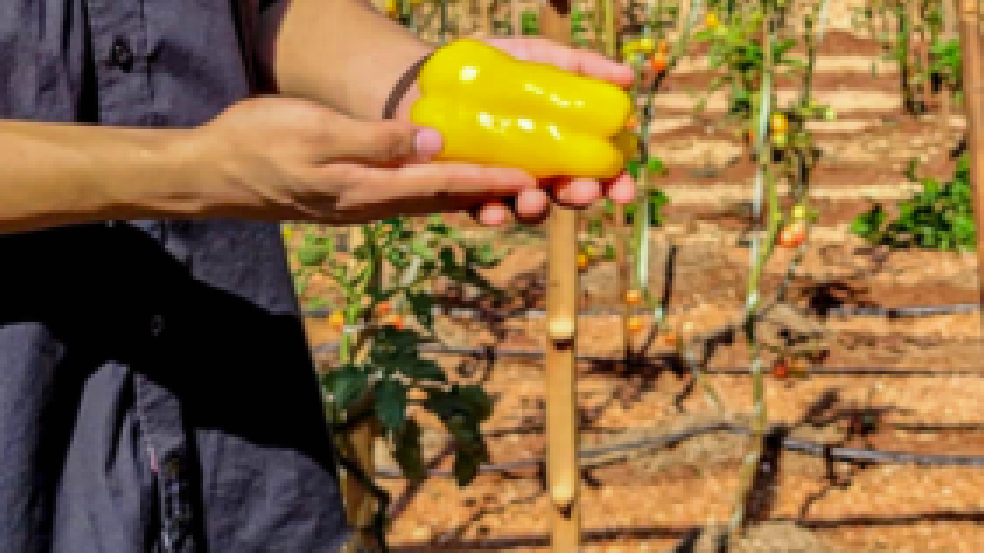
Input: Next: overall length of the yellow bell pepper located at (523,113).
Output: 0.11 m
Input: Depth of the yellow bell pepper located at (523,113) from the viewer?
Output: 1.73 m
